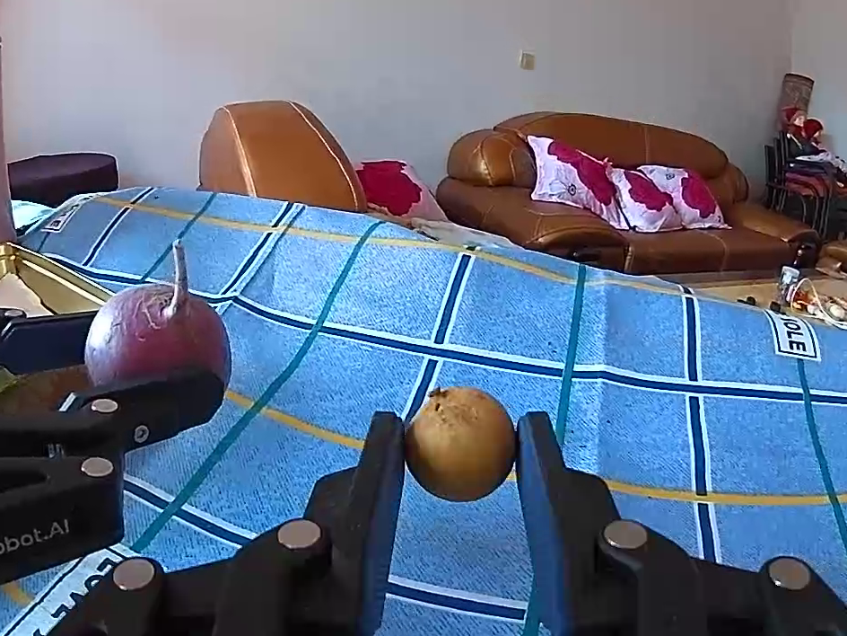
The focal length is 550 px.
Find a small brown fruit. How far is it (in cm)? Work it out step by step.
Pixel: (458, 443)
Endpoints: (460, 386), (460, 501)
Size in the image = 501 − 386 = 115 px
Physical size ≈ 2.5 cm
Distance = focal length × physical size ÷ size in the image = 550 × 2.5 ÷ 115 = 12.0 cm
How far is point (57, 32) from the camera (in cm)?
175.2
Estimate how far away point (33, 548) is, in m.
0.07
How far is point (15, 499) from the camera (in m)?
0.07
